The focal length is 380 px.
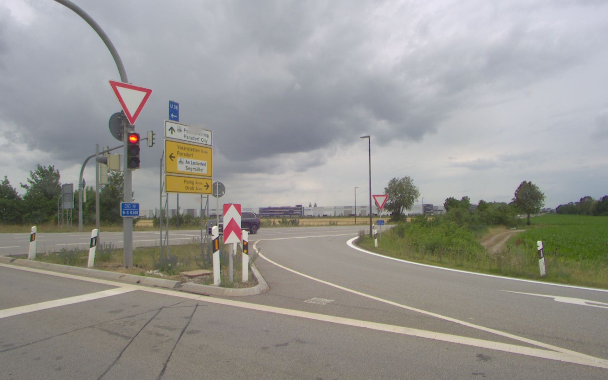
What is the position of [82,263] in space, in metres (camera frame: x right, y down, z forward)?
(-6.09, 1.94, 10.10)

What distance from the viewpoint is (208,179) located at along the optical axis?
13.7 meters

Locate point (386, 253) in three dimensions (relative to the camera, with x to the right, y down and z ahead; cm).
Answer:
(374, 281, 1741)

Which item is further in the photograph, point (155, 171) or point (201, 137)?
point (201, 137)

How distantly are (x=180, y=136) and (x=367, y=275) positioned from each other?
7612 millimetres

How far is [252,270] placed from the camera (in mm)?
9016

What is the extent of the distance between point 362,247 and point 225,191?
816cm

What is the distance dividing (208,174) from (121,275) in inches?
240

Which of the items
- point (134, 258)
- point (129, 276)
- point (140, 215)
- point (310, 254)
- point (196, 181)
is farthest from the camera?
point (310, 254)

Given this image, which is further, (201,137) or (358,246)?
(358,246)

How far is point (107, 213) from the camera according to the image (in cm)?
3866

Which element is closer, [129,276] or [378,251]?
[129,276]

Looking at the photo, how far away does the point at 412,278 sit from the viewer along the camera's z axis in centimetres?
949

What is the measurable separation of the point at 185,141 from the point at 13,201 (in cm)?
3619

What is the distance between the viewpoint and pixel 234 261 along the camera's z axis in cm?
1071

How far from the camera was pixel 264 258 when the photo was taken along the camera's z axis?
511 inches

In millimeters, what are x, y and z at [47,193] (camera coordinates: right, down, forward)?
(-27354, 305, 39103)

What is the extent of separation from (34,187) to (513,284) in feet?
149

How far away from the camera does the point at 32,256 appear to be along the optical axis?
11.9 m

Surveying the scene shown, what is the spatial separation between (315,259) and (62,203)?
116ft

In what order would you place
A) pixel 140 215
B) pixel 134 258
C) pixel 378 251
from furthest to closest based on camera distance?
pixel 378 251 > pixel 134 258 > pixel 140 215

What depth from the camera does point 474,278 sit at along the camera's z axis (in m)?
10.1

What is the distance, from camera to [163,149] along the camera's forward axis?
1222 centimetres
